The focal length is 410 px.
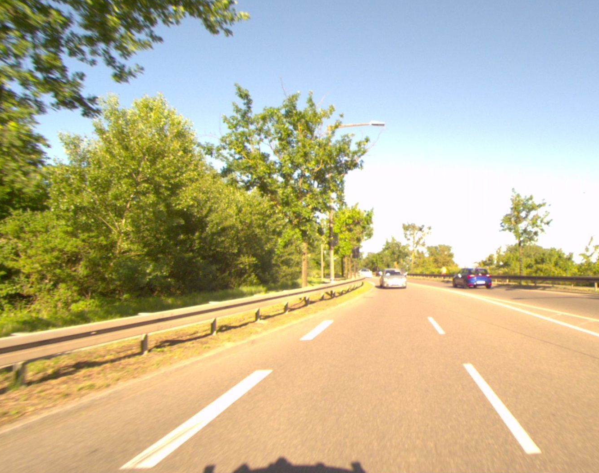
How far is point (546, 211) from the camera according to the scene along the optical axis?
84.4ft

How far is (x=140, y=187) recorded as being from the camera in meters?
18.5

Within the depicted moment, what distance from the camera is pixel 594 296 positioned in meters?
15.3

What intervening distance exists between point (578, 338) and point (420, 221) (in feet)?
180

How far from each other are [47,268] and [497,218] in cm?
2411

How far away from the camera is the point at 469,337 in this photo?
831cm

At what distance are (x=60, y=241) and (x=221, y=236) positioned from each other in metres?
8.73

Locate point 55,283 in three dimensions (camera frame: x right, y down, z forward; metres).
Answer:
(-8.00, 1.73, 16.86)

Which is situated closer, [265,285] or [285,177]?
[285,177]

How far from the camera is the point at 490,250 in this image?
43.6 m

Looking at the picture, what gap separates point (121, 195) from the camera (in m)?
18.1

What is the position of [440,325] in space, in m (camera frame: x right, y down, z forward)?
(3.81, 2.41, 10.41)

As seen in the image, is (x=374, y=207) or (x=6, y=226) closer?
(x=6, y=226)

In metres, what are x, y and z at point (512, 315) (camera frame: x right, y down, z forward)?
(6.56, 2.41, 11.35)

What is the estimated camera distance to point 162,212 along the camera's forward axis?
18.7m

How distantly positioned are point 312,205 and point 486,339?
8.98 metres

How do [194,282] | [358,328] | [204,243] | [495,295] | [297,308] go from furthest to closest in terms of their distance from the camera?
[194,282] > [204,243] > [495,295] > [297,308] > [358,328]

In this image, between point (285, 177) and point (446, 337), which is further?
point (285, 177)

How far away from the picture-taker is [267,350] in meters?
8.95

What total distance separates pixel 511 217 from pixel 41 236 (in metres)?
24.9

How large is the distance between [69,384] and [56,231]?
11205 mm

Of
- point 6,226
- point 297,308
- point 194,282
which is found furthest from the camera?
point 194,282

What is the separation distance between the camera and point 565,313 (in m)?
10.9
